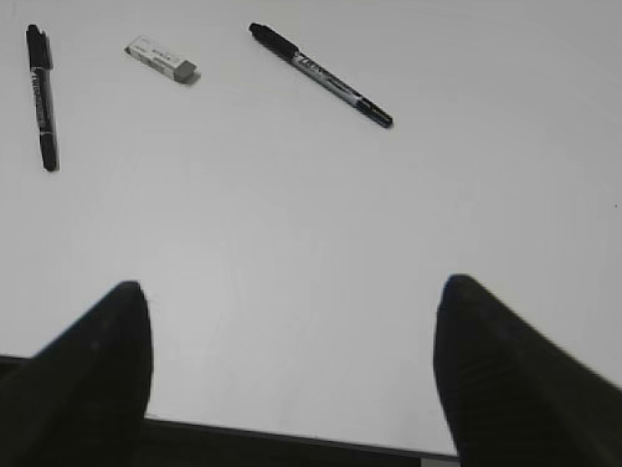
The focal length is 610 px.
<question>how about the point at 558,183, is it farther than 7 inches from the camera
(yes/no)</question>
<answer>yes</answer>
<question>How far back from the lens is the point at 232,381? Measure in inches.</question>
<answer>approximately 13.5 inches</answer>
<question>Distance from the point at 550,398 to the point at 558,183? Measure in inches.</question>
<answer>approximately 13.8 inches</answer>
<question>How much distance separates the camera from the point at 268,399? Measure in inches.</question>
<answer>approximately 13.3 inches</answer>
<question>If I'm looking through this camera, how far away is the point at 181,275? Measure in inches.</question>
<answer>approximately 14.7 inches</answer>
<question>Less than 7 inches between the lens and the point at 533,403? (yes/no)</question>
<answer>yes</answer>
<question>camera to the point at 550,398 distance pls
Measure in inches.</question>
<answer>approximately 3.2 inches</answer>
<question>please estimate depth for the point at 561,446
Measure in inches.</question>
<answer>approximately 2.9 inches</answer>
